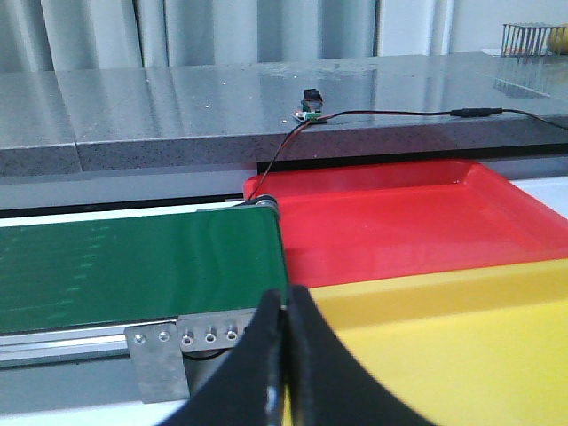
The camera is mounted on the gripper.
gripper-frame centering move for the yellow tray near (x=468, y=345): Right: 14 cm, down: 15 cm
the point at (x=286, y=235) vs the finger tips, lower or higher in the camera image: Higher
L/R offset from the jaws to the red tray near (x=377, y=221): Right: 11 cm
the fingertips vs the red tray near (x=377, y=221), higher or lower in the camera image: Lower
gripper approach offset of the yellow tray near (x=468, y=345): 19 cm
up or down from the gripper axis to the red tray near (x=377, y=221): Down
